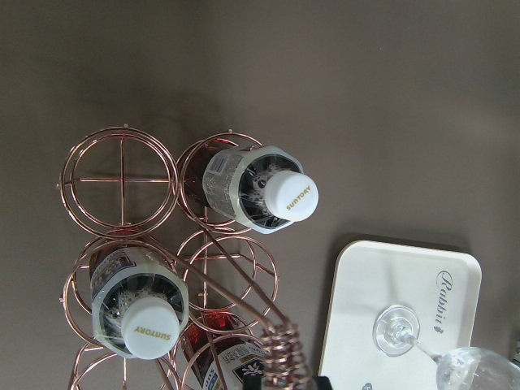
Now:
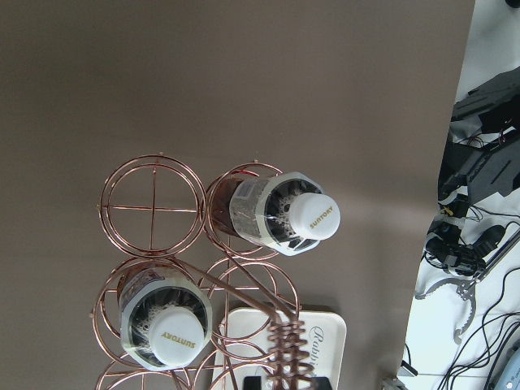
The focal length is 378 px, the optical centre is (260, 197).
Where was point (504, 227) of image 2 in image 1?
out of view
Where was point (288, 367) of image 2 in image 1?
moved
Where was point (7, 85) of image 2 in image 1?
out of view
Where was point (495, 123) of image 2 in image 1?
out of view
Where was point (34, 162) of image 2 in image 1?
[118, 47]
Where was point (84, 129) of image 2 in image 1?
[177, 8]
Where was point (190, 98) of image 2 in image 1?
out of view
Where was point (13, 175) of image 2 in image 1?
[93, 61]
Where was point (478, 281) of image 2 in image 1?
out of view
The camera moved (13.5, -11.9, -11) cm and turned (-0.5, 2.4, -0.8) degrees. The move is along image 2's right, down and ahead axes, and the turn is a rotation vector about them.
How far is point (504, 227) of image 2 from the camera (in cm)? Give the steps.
Same point in image 1: out of view, so can't triangulate
Depth by eye ≈ 85.1 cm
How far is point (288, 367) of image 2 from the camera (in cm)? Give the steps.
Same point in image 1: it moved, so can't triangulate
Depth by eye ≈ 13.5 cm
